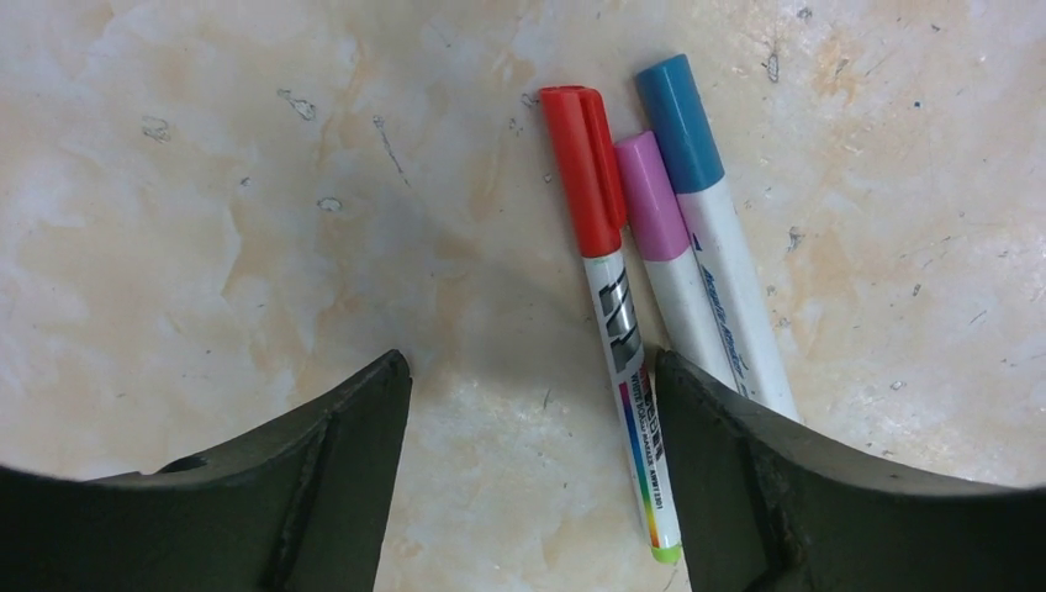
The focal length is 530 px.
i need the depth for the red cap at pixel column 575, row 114 122 mm
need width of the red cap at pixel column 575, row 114 14 mm
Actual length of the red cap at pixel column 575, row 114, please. 40 mm
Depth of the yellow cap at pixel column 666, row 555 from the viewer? 167 mm
